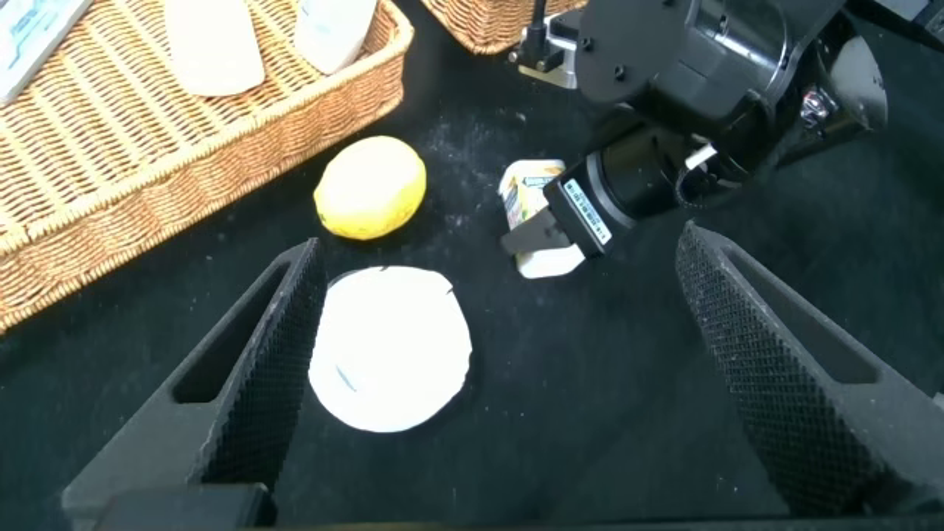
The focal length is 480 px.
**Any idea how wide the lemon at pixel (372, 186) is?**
Around 7.9 centimetres, I'd say.

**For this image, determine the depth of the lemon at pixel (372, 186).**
Approximately 31.4 centimetres.

